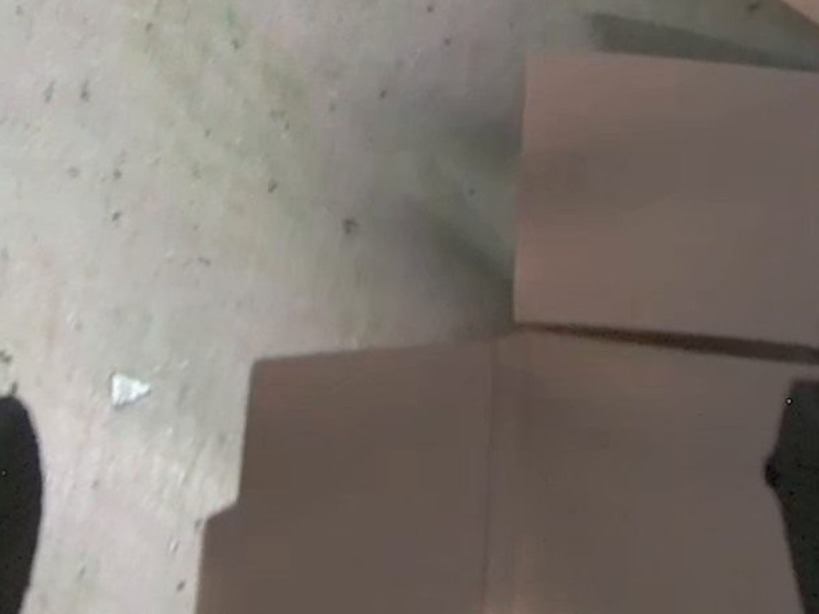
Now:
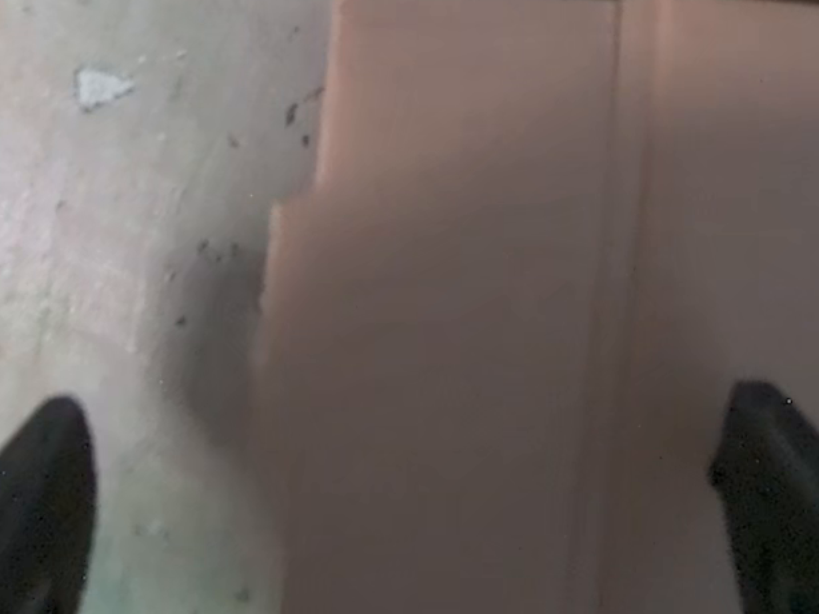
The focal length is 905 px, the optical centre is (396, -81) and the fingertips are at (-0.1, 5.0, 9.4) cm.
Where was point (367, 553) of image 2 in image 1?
out of view
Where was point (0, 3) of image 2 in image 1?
[60, 320]
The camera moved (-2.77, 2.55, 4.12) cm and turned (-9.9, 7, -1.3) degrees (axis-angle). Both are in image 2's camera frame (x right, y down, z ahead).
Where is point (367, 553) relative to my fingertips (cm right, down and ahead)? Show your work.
Same point in image 1: out of view, so can't triangulate
Depth by eye ≈ 8.8 cm
Right of the camera ≈ -0.3 cm
Down from the camera ≈ 5.8 cm
From the fingertips = (right, down, depth) - fingertips = (-0.3, 5.8, 8.8) - (-0.1, 5.0, 9.4) = (-0.2, 0.8, -0.6) cm
Between the fingers? yes
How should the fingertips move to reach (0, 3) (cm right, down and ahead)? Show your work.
Same point in image 1: (60, 320)
Lens distortion: small, but non-square pixels can throw off triangulation
Depth by eye ≈ 11.2 cm
Right of the camera = (x - centre x) * depth / focal length = (0 - 396) * 11.2 / 905 = -4.9 cm
Down from the camera = (y - centre y) * depth / focal length = (3 - (-81)) * 11.2 / 905 = 1.0 cm
From the fingertips = (right, down, depth) - fingertips = (-4.9, 1.0, 11.2) - (-0.1, 5.0, 9.4) = (-4.8, -4.0, 1.8) cm
Between the fingers? no
